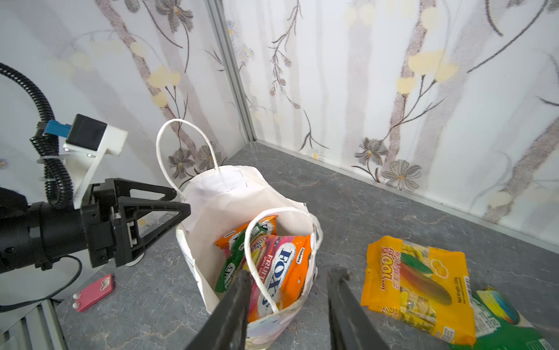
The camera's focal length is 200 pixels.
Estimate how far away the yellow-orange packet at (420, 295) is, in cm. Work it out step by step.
Real span ≈ 14.2 cm
Edge pixels: (414, 326), (432, 247)
Span in pixels = √((432 − 414)² + (326 − 247)²) = 81 px
Distance = focal length × real span / span in pixels = 200 × 14.2 / 81 = 35.1 cm
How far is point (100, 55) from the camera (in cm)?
44.2
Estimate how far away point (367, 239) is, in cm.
48.9
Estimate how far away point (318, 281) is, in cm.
43.9
